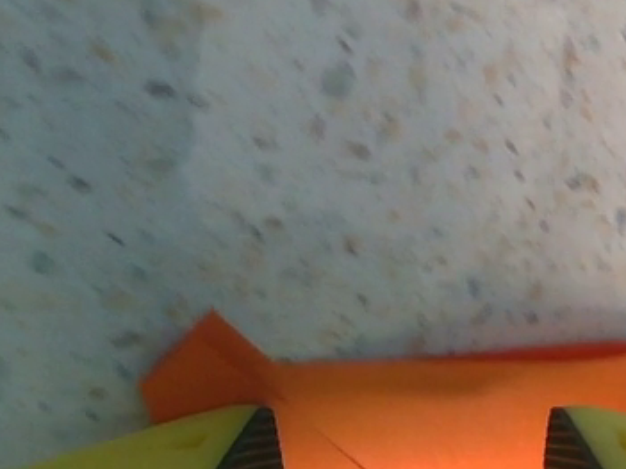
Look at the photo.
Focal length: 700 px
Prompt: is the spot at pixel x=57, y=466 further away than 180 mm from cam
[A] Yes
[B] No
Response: B

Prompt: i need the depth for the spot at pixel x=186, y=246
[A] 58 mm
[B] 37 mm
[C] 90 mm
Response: C

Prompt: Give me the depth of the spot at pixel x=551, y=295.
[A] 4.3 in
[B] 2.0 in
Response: A

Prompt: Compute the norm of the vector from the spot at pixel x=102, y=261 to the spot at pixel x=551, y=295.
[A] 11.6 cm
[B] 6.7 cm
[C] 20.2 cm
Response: B

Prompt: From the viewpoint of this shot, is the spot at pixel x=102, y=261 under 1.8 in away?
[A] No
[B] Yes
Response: A

